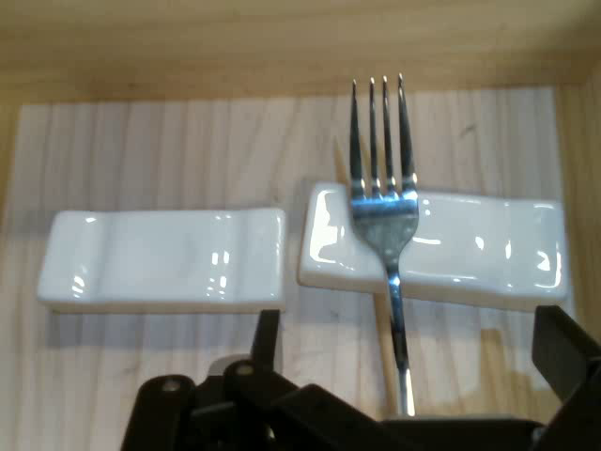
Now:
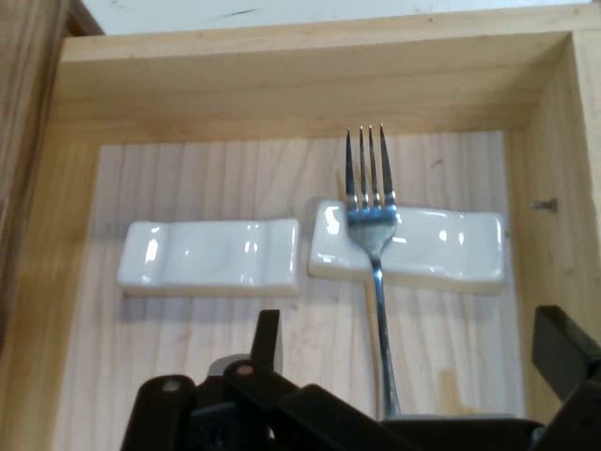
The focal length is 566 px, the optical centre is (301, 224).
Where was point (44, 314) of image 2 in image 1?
out of view
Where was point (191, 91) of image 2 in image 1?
[131, 29]
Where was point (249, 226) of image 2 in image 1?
[218, 218]
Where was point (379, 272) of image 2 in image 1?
[396, 279]
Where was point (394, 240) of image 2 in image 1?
[416, 239]
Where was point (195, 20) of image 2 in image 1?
out of view
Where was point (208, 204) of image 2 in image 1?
[163, 186]
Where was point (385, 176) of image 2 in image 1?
[403, 147]
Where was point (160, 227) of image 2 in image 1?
[97, 218]
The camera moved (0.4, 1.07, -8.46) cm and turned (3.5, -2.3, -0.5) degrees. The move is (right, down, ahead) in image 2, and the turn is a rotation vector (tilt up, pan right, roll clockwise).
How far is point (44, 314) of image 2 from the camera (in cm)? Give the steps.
In image 1: out of view, so can't triangulate
Depth by eye ≈ 34.7 cm
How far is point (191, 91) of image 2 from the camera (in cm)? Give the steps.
In image 1: (131, 29)
Lens distortion: small
With the camera's turn undone = (131, 29) rotated by (-3.5, 2.3, 0.5) degrees = (160, 68)
Shift in x = 160 - 191 = -31 px
Pixels from centre = 160 - 301 = -141 px
Depth = (focal length · move right - pixels from centre · move ahead) / shift = (566 · 0.4 - (-141) · (-8.46)) / (-31) = (226.4 - 1192.86) / (-31) = -966.46 / (-31) = 31.2 cm
